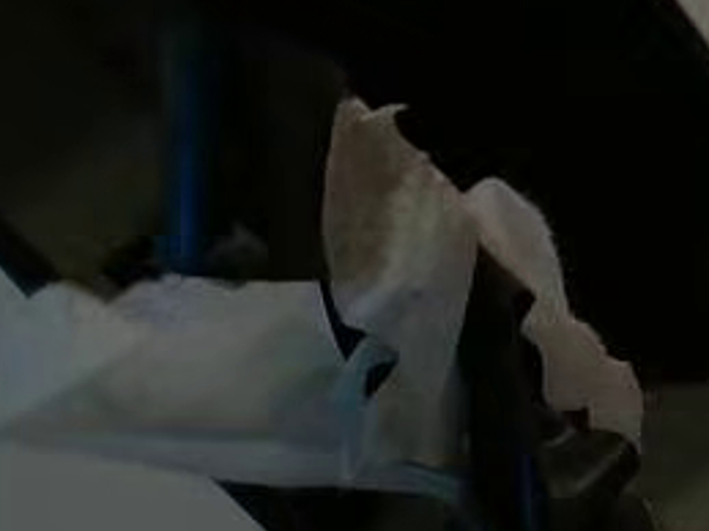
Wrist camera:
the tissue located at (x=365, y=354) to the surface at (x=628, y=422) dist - 30mm
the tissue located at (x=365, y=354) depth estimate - 101mm
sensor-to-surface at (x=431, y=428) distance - 97mm
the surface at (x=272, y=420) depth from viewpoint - 108mm
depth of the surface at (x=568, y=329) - 109mm
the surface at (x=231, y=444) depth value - 112mm
